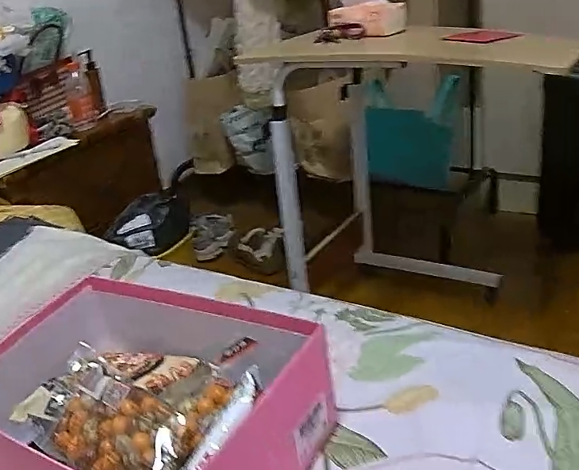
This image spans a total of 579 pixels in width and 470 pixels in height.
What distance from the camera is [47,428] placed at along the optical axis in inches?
18.05

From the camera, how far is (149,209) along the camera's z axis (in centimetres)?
135.4

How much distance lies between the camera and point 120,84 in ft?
6.067

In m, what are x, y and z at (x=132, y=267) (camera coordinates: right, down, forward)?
(-0.230, 0.039, 0.853)

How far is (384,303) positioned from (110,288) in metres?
0.952

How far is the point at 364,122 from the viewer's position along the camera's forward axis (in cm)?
139.2

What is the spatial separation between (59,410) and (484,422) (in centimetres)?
36.0

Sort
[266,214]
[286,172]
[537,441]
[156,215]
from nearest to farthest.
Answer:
[537,441] → [286,172] → [156,215] → [266,214]

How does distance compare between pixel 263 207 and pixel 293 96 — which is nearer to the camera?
pixel 293 96

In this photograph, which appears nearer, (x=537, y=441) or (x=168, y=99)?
(x=537, y=441)

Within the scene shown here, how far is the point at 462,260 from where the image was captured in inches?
61.87

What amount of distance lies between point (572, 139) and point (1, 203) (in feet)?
4.531

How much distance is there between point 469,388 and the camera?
1.627 ft

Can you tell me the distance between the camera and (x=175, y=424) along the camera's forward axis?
1.258 feet

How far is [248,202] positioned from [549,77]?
1.019m

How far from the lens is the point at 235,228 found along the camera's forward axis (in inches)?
72.51

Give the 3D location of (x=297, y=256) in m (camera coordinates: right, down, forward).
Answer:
(0.015, 0.043, 1.208)

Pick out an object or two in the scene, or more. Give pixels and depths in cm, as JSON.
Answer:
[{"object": "pink box", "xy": [239, 467], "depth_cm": 35.6}]
